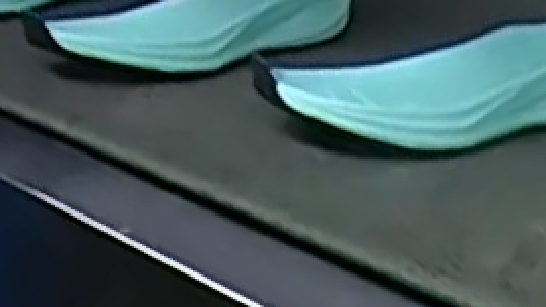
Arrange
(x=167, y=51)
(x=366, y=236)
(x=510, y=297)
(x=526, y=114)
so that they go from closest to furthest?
(x=510, y=297) → (x=366, y=236) → (x=526, y=114) → (x=167, y=51)

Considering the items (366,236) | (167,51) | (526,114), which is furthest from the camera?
(167,51)

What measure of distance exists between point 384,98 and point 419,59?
51mm

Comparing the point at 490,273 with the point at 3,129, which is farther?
the point at 3,129

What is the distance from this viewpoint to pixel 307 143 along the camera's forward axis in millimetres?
567

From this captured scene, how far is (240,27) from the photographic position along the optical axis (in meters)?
0.699

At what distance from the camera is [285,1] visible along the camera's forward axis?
0.718 metres

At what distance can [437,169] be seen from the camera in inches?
21.35

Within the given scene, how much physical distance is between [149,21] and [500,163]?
24.9 centimetres

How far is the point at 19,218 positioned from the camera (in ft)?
3.796

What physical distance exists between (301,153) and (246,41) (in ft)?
0.541

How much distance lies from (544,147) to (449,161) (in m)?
0.050

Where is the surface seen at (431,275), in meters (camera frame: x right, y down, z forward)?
(0.055, 0.043, 0.430)

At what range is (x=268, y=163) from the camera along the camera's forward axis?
529 mm

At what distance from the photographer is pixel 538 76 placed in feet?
1.890

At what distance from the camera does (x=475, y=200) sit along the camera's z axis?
0.501 m

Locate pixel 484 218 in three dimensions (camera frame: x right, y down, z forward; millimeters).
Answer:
(82, 25, 480)

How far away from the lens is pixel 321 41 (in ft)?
2.433

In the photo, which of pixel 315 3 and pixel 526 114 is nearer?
pixel 526 114

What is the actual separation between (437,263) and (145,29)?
308mm

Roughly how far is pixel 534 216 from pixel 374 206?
6.3cm

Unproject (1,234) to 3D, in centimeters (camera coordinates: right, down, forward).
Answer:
(-25.5, 7.6, 116.1)
